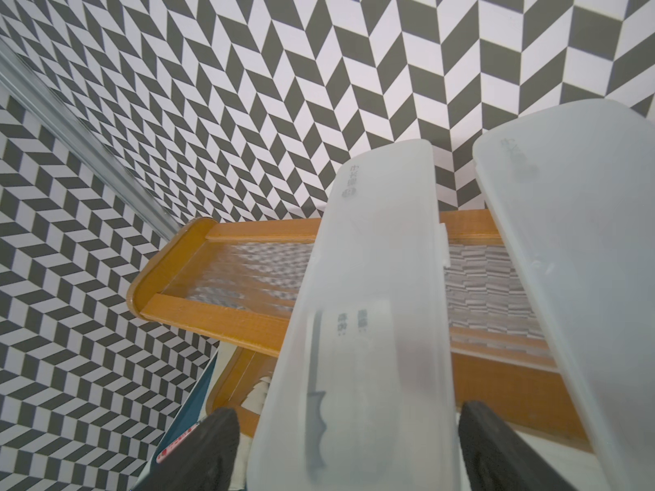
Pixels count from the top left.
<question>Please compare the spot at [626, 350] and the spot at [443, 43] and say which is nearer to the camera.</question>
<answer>spot at [626, 350]</answer>
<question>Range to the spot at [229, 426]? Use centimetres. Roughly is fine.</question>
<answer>9</answer>
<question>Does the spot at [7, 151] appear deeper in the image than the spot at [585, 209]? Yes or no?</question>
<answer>Yes</answer>
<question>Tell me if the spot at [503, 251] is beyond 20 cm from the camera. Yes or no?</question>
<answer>No</answer>
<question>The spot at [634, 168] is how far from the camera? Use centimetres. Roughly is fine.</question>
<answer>13</answer>
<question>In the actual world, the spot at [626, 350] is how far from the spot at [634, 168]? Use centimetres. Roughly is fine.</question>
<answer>10</answer>
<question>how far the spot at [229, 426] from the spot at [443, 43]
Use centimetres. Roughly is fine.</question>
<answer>25</answer>
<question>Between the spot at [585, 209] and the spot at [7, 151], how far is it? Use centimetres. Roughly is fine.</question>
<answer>64</answer>
